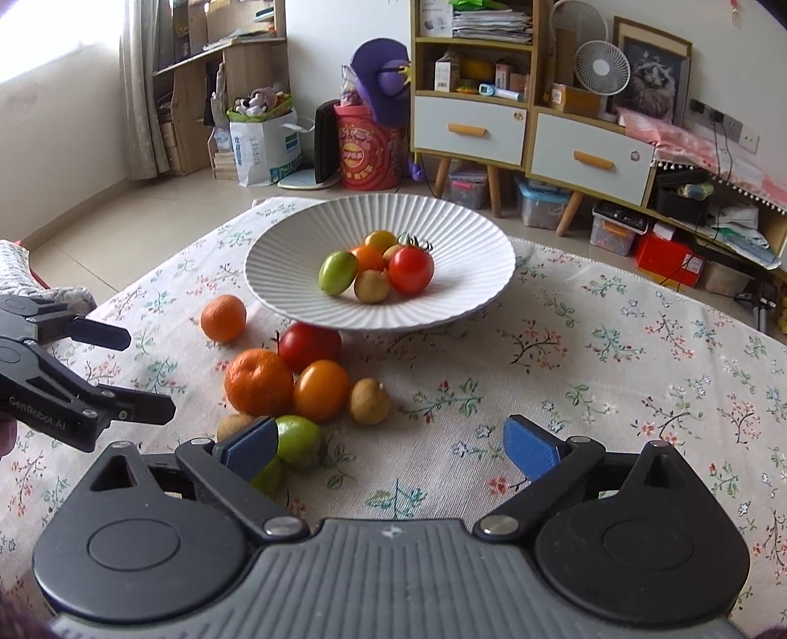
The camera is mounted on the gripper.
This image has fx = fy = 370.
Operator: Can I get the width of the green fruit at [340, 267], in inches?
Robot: Close to 1.0 inches.
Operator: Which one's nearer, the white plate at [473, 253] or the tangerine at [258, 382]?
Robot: Closer: the tangerine
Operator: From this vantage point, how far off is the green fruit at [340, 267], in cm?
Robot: That's 25.5 centimeters.
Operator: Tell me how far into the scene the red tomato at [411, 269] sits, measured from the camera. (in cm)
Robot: Looks like 25.6 centimeters.
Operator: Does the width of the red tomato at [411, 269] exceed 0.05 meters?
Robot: No.
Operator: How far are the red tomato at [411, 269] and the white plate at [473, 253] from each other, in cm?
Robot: Somewhere around 6.3 centimeters.
